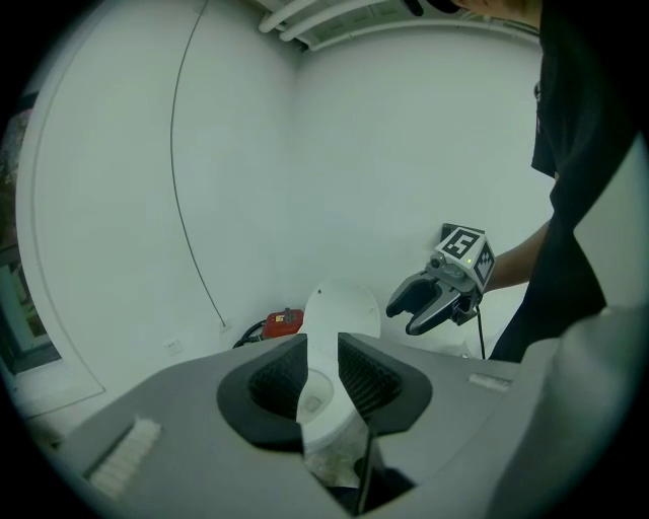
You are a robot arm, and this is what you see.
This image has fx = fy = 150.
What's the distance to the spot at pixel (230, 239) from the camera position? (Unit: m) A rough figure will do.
0.81 meters
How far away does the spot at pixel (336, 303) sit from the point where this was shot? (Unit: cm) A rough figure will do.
67 centimeters
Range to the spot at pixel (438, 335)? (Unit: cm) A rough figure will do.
71 centimeters
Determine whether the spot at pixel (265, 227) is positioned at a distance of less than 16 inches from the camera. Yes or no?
no
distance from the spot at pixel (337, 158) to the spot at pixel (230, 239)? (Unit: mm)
812 millimeters
